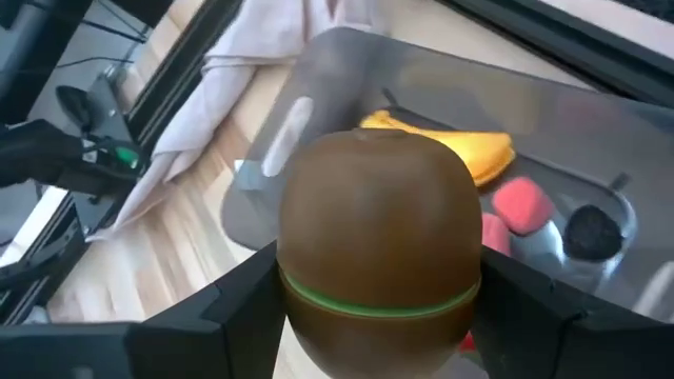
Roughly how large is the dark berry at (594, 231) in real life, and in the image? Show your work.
Actual span ≈ 2.8 cm
Edges: (588, 260), (599, 208)
Apparent span = √((599 - 588)² + (260 - 208)²) = 53 px
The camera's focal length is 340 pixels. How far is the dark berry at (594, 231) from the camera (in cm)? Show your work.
Depth = focal length × actual span / apparent span = 340 × 2.8 / 53 = 18.0 cm
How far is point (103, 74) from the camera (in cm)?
48.0
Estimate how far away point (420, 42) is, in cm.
25.6
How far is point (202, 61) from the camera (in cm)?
37.1
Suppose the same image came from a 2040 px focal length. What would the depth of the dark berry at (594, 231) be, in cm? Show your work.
Depth = focal length × actual span / apparent span = 2040 × 2.8 / 53 = 107.8 cm
